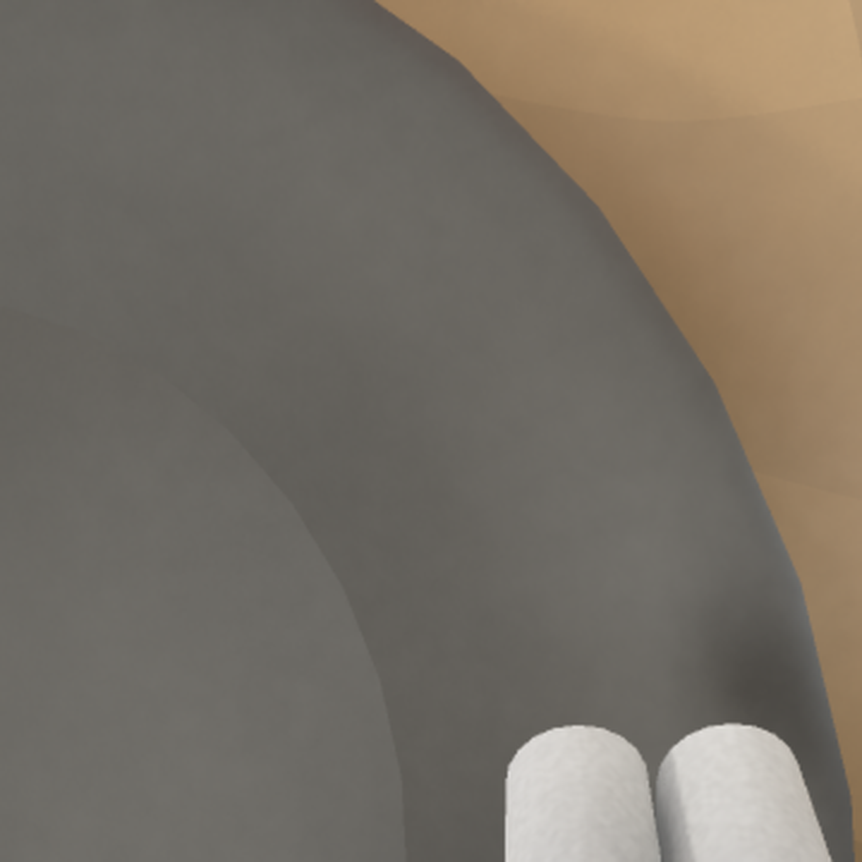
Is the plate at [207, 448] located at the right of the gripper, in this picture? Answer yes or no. No.
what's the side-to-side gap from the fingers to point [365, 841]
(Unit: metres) Roughly 0.028 m to the left.
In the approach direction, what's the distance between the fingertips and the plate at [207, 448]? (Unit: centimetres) About 5.3 cm, forward only.
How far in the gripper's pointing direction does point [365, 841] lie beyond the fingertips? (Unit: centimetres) It's 3.2 cm.
